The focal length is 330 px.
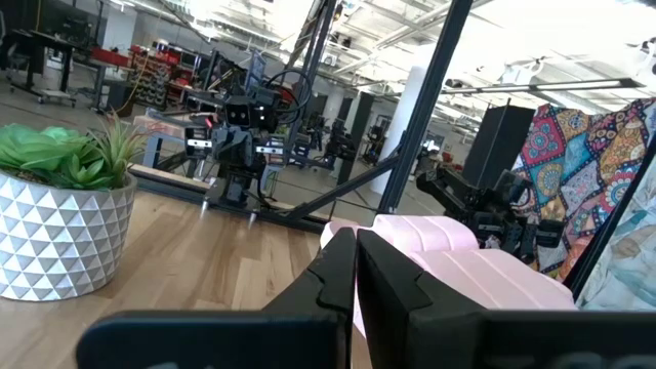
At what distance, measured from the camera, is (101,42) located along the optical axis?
15.851 ft

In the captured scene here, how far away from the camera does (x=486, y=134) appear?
132.06 inches

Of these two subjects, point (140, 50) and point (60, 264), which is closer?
point (60, 264)

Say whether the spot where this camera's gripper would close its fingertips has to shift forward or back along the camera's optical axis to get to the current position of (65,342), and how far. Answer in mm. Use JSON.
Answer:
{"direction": "forward", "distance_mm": 191}

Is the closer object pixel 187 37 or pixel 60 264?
pixel 60 264

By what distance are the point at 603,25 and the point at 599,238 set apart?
2871 millimetres

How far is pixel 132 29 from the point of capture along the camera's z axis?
4.864 meters

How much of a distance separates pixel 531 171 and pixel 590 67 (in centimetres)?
260.2

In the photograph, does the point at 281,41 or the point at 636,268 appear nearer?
the point at 636,268

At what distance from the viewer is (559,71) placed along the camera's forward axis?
450.1 centimetres

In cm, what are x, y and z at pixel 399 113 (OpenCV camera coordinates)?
(101.1, -108.6, 486.7)

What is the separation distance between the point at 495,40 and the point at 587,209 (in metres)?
3.352

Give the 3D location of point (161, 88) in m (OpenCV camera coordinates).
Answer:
(-2.600, -1.520, 5.079)

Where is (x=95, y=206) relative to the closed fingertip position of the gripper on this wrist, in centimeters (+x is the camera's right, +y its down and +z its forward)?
(-25.1, 0.1, 22.8)

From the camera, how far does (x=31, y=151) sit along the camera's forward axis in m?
0.317

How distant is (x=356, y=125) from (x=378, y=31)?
61.31 inches

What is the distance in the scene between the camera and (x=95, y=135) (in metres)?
0.380

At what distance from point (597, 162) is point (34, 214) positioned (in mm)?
2769

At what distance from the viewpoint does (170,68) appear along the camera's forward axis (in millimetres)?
5030

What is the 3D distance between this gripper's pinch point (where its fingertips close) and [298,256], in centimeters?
53.8

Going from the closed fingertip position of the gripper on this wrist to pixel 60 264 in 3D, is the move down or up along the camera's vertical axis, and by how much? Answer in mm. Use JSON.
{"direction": "down", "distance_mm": 60}

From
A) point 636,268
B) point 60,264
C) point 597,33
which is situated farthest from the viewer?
point 597,33

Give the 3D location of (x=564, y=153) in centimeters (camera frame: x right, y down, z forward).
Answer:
(177.8, -25.9, 249.8)

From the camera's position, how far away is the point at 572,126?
8.173 feet

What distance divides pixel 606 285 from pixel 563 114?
1.324m

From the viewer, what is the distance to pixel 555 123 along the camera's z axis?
2694 millimetres

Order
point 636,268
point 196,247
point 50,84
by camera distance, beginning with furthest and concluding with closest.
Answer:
1. point 50,84
2. point 636,268
3. point 196,247
